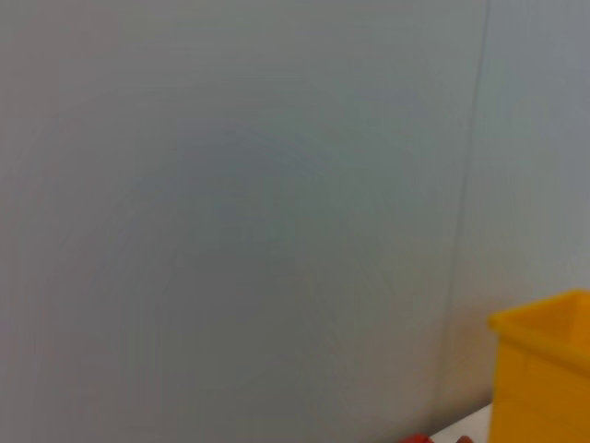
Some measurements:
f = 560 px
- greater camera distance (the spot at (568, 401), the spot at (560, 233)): the spot at (560, 233)
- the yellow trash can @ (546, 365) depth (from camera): 41.0cm
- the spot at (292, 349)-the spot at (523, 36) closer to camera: the spot at (292, 349)
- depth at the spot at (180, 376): 33.0cm
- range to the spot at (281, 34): 32.3cm
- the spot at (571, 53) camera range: 51.5cm
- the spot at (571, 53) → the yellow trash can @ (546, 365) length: 28.6cm
